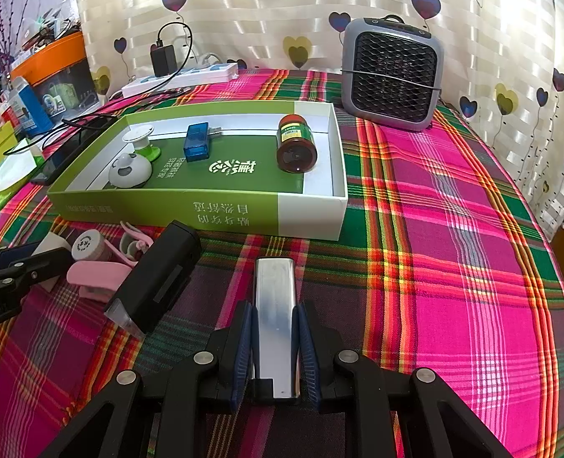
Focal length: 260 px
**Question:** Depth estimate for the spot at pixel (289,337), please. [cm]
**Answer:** Close to 11.0 cm.

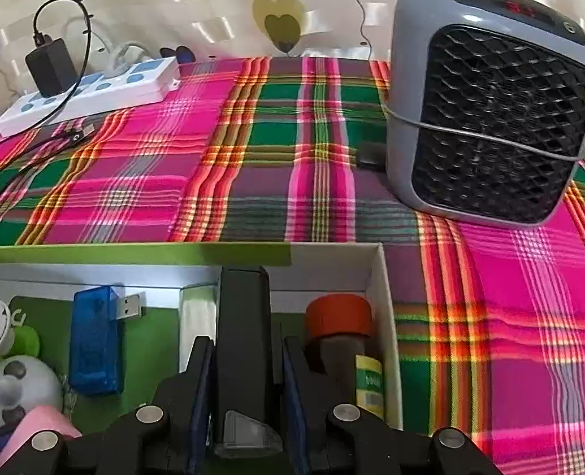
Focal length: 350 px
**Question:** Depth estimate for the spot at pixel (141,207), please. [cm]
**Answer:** Close to 21.0 cm.

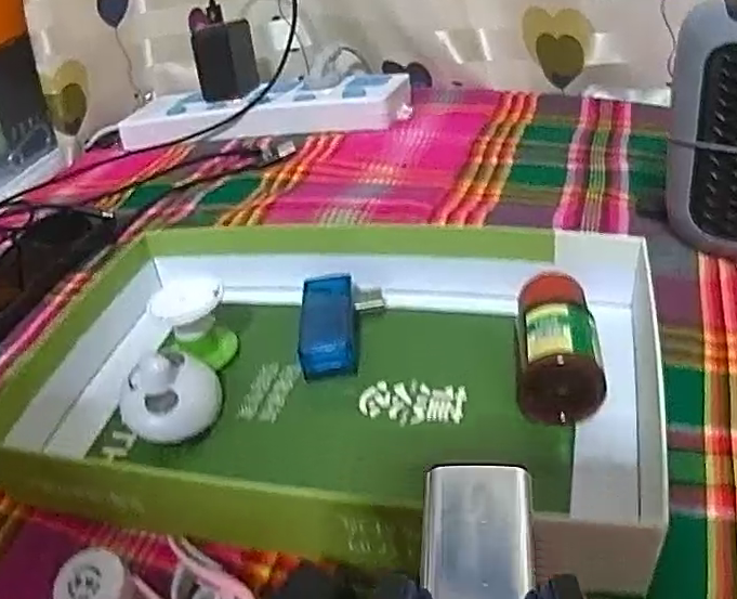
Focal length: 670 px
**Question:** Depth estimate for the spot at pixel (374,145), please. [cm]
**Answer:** Close to 47.3 cm.

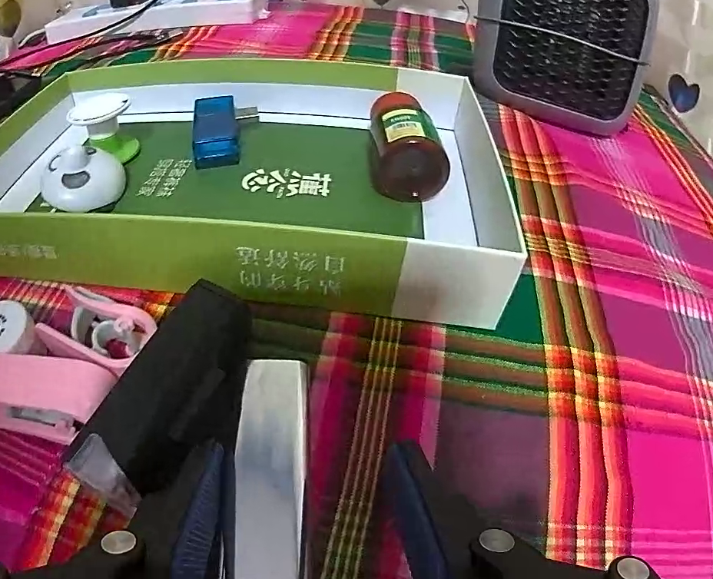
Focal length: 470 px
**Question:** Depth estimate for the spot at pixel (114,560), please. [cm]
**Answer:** Close to 6.2 cm.

